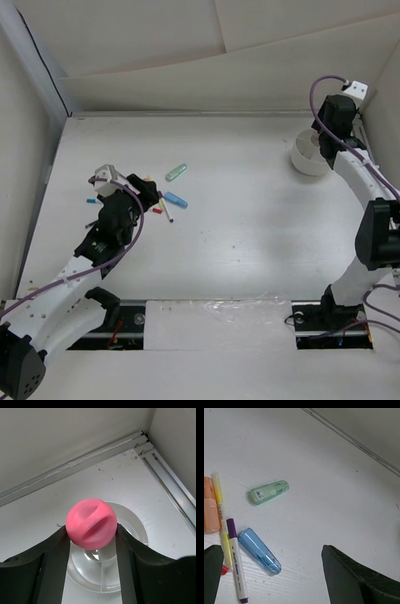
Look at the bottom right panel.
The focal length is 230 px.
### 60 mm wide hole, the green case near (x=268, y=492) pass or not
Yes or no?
yes

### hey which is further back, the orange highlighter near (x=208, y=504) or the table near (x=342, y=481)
the table

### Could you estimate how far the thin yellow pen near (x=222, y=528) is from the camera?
323 mm

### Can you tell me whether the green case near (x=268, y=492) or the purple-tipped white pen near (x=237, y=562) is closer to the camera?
the purple-tipped white pen

